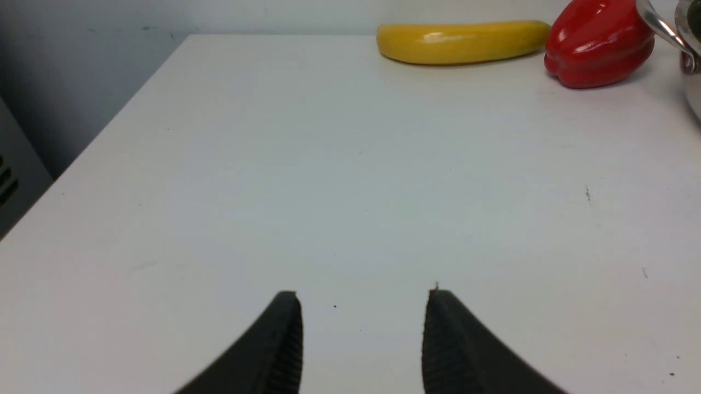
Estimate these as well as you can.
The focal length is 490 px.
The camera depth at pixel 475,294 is 27.9 centimeters.
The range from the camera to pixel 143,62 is 62.0 centimeters.
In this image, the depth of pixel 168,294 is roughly 28.9 centimeters.
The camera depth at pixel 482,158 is 37.3 centimeters.
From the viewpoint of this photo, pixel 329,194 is 35.0 centimeters away.
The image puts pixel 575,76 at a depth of 42.7 centimeters.
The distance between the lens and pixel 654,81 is 44.7 centimeters.
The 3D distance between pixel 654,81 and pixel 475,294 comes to 30.8 centimeters.
